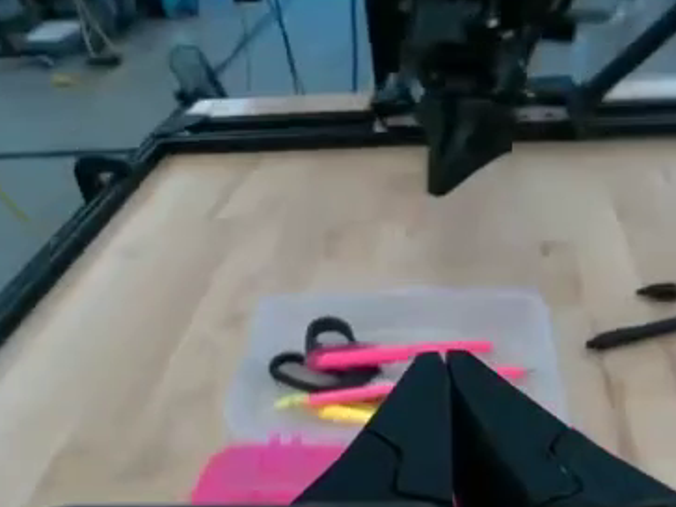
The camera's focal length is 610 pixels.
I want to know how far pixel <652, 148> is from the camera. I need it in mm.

652mm

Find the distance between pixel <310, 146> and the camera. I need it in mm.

758mm

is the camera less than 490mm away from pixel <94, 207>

No

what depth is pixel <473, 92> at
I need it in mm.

469mm

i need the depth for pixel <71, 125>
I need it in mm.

3082mm

